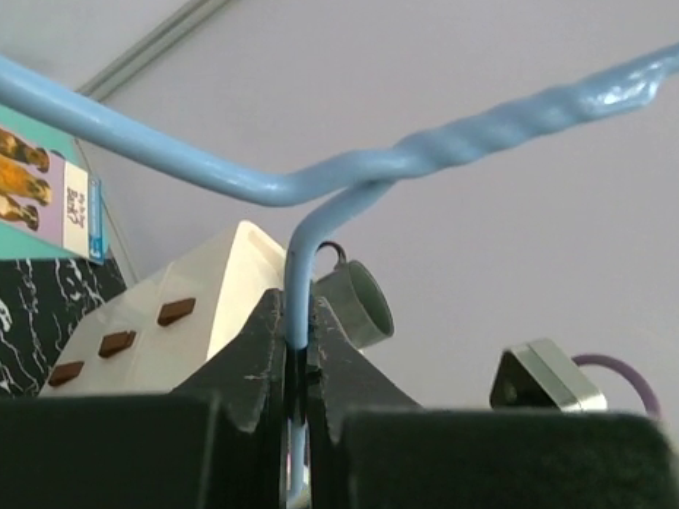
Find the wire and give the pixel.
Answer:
[300,335]

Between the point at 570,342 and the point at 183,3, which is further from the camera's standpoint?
the point at 183,3

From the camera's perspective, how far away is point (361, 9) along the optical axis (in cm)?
77.0

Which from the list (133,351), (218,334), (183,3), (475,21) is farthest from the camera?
(183,3)

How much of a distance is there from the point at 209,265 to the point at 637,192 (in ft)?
1.629

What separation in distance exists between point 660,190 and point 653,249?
6.8cm

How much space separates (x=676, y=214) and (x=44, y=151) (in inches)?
31.62

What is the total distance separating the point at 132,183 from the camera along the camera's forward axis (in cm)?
89.6

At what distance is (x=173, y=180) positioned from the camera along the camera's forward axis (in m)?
0.872

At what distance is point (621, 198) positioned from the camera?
0.681 metres

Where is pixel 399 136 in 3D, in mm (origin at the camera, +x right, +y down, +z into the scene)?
(79, -157, 760)

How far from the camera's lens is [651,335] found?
676mm

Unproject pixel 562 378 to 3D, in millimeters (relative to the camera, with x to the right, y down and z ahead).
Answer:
(93, 52, 245)

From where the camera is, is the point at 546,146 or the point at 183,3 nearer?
the point at 546,146

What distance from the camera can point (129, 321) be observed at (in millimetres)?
576

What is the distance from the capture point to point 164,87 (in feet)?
2.860

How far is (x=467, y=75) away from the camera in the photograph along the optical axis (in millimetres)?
730

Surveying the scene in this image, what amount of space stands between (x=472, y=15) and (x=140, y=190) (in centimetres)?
55.4
